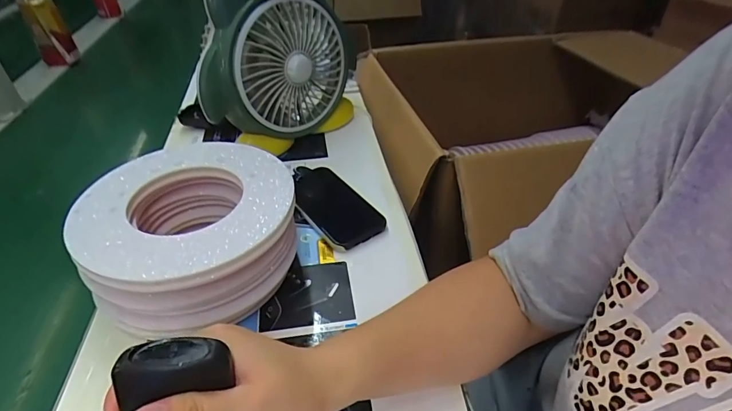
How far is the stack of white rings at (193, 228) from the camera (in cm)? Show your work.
Edges: (62, 235), (296, 235)
True span ≈ 23.6 cm
Span in pixels = 296 − 62 = 234 px
Focal length ≈ 410 px
Distance from the camera = focal length × true span ÷ span in pixels = 410 × 23.6 ÷ 234 = 41.4 cm
